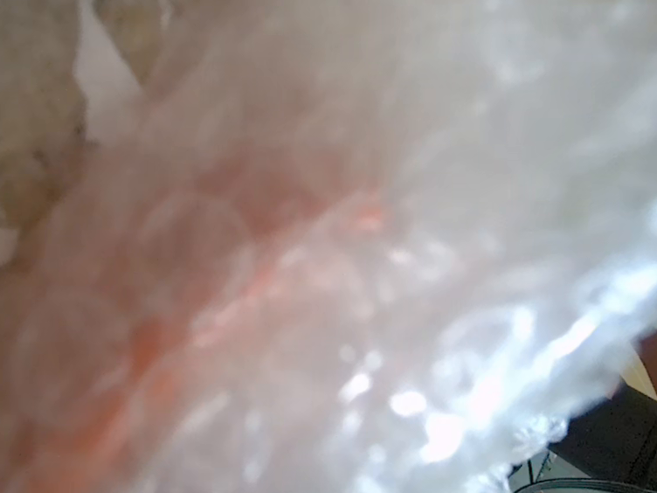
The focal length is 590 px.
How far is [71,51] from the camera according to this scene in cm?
4.9

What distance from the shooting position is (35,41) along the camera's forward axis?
0.05m

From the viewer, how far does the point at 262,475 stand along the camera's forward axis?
0.06 meters

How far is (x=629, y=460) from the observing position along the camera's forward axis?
41.6cm

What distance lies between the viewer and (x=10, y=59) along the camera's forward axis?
4.5 cm

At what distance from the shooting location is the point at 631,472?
0.42 meters

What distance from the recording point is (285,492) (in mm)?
61
